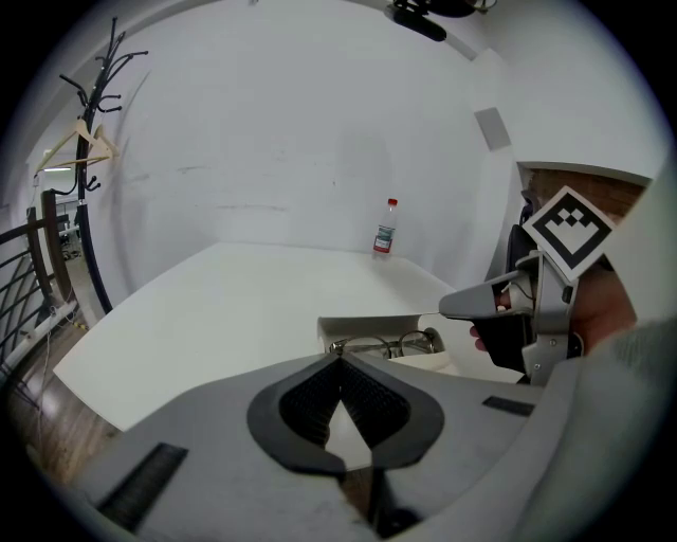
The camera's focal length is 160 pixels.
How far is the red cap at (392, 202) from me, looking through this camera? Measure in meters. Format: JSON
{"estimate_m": 0.532}
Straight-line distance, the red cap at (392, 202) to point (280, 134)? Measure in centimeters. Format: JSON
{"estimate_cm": 48.4}
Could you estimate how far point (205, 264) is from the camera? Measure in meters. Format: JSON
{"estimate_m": 0.368}
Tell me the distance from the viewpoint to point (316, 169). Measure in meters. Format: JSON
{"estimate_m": 0.536}
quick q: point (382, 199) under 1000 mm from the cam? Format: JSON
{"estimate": true}
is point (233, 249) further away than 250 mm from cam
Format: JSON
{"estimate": true}
